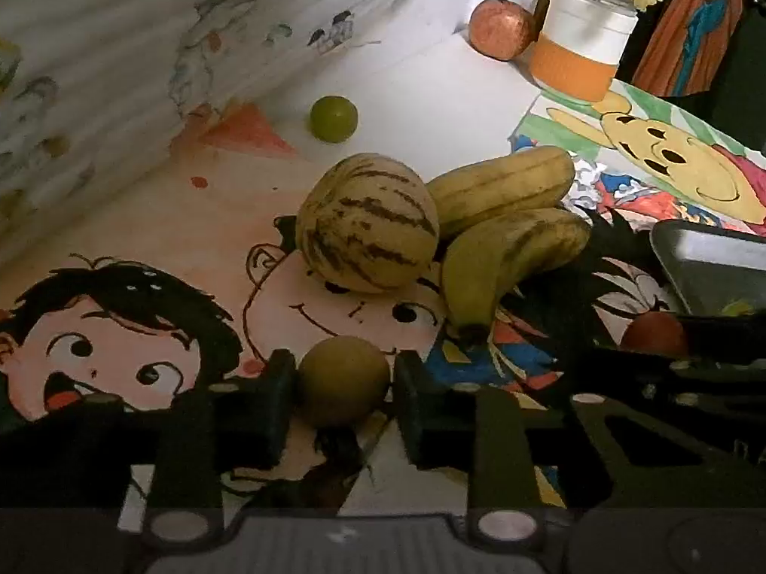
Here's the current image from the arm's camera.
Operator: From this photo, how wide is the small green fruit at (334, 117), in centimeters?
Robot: ~2.8 centimeters
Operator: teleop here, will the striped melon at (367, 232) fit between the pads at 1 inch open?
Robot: no
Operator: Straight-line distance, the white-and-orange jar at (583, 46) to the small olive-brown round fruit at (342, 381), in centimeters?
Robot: ~40.5 centimeters
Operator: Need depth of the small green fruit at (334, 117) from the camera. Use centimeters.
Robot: ~30.1 centimeters
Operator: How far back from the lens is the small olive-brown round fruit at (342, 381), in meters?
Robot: ~0.151 meters
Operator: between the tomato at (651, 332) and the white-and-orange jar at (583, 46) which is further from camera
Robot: the white-and-orange jar
